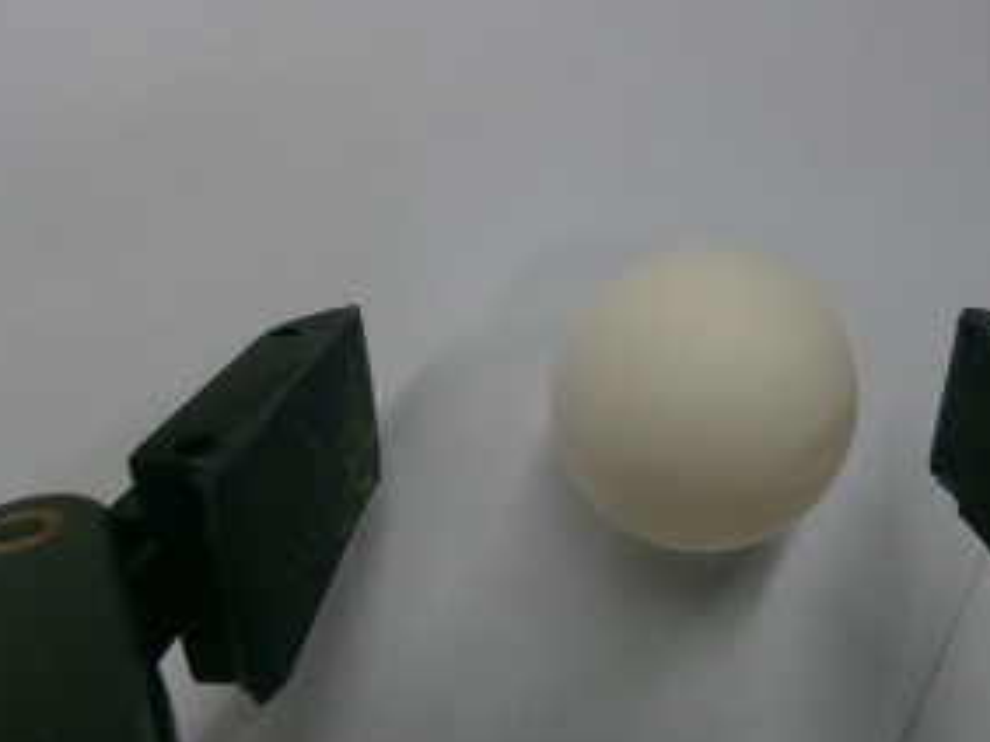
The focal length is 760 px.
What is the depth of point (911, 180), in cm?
15.6
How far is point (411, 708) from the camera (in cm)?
9.7
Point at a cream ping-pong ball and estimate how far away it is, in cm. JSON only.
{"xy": [704, 372], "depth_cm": 8.3}
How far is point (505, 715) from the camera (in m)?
0.099
